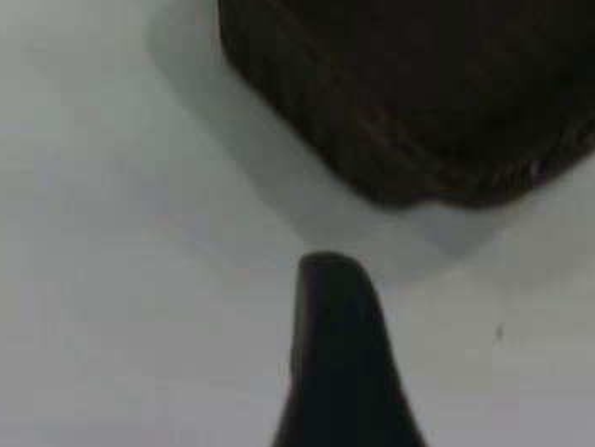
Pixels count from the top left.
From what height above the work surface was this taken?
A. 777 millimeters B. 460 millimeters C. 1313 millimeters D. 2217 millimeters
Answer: B
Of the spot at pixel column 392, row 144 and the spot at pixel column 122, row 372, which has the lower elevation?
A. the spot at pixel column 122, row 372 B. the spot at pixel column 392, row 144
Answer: A
